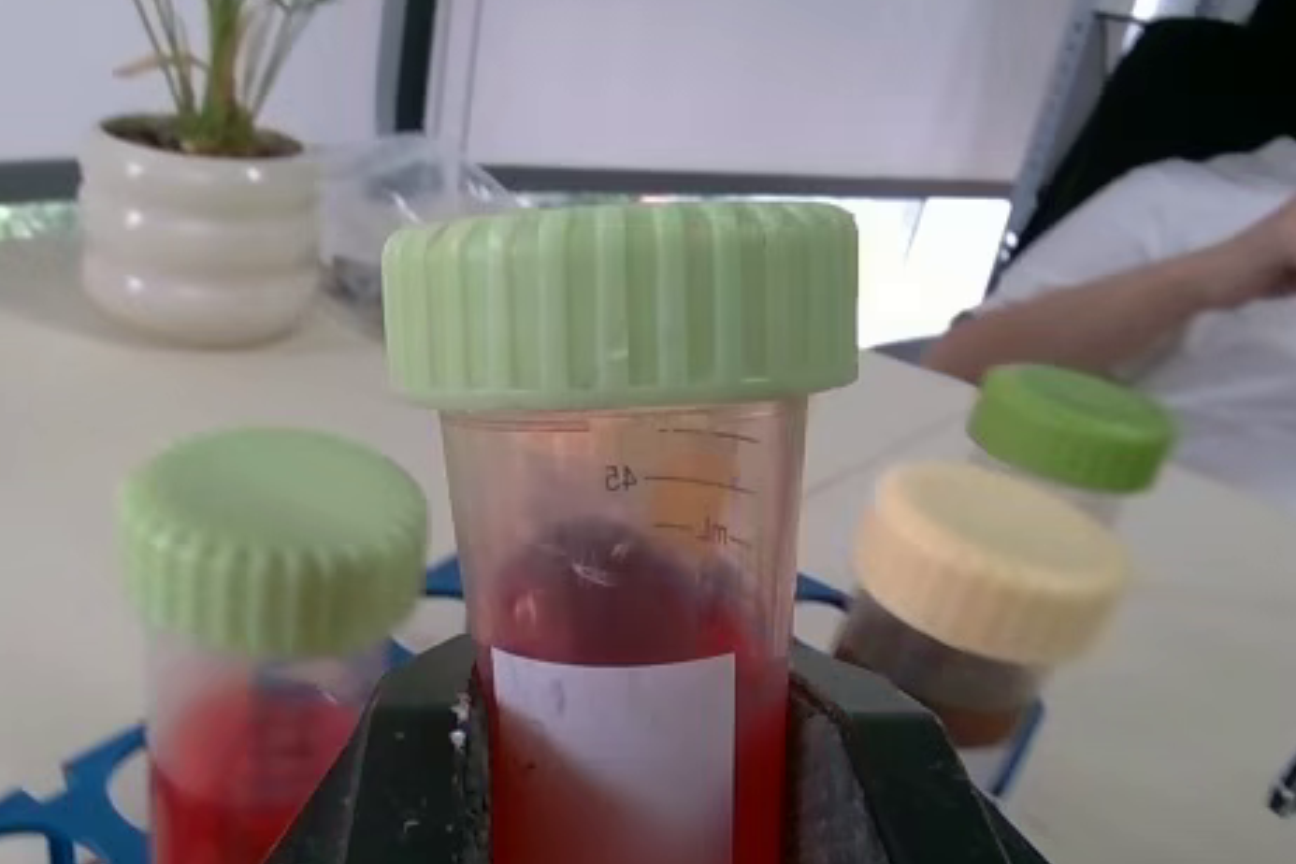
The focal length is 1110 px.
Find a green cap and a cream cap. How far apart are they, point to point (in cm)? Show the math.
Green cap: at (688, 301), depth ~ 6.8 cm
Cream cap: at (969, 554), depth ~ 14.6 cm
Difference in the image plane ~ 5.1 cm
Depth difference = 14.6 - 6.8 = 7.8 cm
Distance = sqrt(difference in the image plane**2 + depth difference**2) = sqrt(5.1**2 + 7.8**2) = 9.3 cm
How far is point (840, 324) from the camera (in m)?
0.073
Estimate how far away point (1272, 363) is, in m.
0.840
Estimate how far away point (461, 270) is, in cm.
7.2
